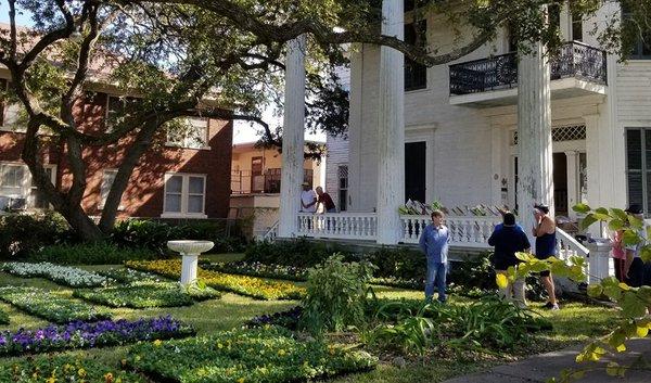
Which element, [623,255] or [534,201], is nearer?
[623,255]

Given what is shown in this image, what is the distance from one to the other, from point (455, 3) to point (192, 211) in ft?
54.1

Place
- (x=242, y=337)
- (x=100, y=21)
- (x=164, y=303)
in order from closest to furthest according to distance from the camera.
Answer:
(x=242, y=337)
(x=164, y=303)
(x=100, y=21)

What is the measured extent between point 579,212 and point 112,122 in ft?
69.0

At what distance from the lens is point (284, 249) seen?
55.6ft

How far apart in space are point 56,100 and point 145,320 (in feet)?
53.1

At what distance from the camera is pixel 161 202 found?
2727cm

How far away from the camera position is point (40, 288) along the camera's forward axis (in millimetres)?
12016

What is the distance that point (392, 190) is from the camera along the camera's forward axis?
15.0 m

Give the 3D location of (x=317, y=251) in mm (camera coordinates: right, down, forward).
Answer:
(-229, 1680, 15961)

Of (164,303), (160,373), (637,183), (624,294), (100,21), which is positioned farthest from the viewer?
(100,21)

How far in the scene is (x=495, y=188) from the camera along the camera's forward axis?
57.2ft

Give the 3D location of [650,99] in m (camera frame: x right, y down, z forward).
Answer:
(8.77, -2.49, 15.30)

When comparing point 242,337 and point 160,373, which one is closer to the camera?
point 160,373

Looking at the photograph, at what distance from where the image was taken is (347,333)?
7543 millimetres

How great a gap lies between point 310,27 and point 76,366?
237 inches

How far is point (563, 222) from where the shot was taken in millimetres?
14703

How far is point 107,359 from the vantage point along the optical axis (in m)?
6.09

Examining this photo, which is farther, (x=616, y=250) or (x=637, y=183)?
(x=637, y=183)

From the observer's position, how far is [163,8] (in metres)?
18.1

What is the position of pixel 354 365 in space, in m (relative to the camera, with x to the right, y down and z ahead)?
(0.29, 1.77, 5.79)

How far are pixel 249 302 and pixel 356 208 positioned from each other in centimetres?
1056

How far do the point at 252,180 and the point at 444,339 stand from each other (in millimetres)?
30312
